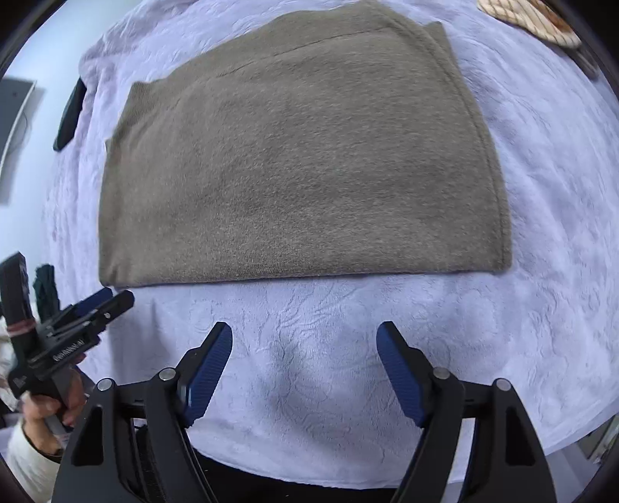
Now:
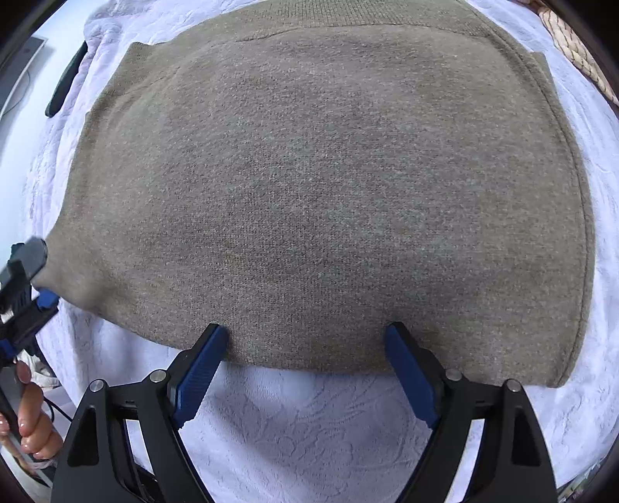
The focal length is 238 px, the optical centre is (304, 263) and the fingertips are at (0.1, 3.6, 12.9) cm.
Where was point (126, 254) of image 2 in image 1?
[157, 228]
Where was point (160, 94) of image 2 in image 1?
[169, 119]
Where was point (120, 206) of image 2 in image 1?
[151, 197]
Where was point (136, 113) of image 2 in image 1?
[153, 134]
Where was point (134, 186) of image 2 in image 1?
[160, 181]
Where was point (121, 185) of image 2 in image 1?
[149, 184]
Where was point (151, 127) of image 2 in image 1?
[167, 141]
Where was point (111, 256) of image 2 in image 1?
[146, 233]
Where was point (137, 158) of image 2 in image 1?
[160, 163]
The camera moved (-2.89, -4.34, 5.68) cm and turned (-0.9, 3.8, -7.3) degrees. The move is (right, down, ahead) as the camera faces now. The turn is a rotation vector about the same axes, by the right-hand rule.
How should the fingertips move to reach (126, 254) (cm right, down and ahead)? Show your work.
Match in image 1: (157, 228)
Lens distortion: too large to triangulate
Estimated depth ~ 13.9 cm
Right of the camera ~ -13.1 cm
Down from the camera ~ -0.7 cm
From the fingertips = (right, down, depth) - fingertips = (-13.1, -0.7, 13.9) - (0.1, 3.6, 12.9) = (-13.2, -4.3, 1.0) cm
Between the fingers? no
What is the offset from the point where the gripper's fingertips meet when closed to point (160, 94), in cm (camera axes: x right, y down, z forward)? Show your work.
Match in image 1: (169, 119)
Lens distortion: too large to triangulate
Estimated depth ~ 13.9 cm
Right of the camera ~ -12.5 cm
Down from the camera ~ -14.8 cm
From the fingertips = (right, down, depth) - fingertips = (-12.5, -14.8, 13.9) - (0.1, 3.6, 12.9) = (-12.6, -18.4, 1.0) cm
Between the fingers? no
